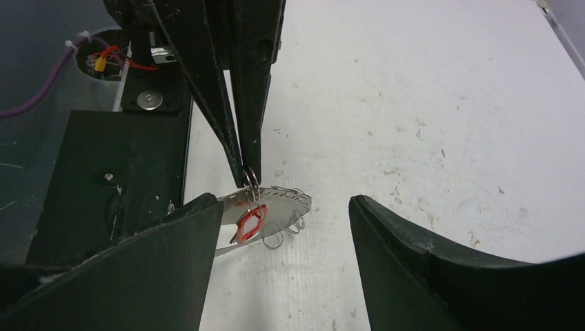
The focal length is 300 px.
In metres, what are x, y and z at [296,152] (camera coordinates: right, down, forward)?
(0.008, -0.016, 0.384)

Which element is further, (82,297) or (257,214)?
(257,214)

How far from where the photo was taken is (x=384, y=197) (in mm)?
376

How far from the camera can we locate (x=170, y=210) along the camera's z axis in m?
0.324

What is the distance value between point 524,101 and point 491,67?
79 mm

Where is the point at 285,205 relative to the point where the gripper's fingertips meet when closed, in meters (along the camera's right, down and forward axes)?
(-0.001, 0.010, 0.063)

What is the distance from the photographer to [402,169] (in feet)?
1.309

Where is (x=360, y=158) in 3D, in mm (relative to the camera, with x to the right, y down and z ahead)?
(92, -8, 395)

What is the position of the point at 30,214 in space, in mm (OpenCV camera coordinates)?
(-262, 49, 297)

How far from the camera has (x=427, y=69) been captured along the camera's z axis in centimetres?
49.5

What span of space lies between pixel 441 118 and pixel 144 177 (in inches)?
16.45

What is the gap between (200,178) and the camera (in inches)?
13.62

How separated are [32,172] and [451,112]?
552 mm

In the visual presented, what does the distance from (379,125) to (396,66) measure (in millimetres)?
128

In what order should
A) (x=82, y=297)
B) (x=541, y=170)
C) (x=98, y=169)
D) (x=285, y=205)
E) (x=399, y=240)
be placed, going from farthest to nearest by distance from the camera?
(x=541, y=170), (x=98, y=169), (x=285, y=205), (x=399, y=240), (x=82, y=297)

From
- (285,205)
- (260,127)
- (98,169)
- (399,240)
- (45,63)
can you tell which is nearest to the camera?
(399,240)

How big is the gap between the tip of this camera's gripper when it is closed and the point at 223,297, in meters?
0.195

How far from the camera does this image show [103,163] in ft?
1.089

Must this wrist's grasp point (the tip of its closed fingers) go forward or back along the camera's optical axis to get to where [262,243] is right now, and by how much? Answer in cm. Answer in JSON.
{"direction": "forward", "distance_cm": 17.6}

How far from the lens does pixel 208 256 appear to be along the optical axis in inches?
5.03

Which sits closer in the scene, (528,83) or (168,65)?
(168,65)

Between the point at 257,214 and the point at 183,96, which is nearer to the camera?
the point at 257,214

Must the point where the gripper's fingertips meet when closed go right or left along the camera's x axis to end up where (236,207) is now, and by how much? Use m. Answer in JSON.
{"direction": "left", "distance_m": 0.029}

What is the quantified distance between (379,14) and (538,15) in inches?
14.89

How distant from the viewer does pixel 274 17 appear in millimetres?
127

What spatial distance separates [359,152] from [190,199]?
0.726ft

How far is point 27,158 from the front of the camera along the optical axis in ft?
1.054
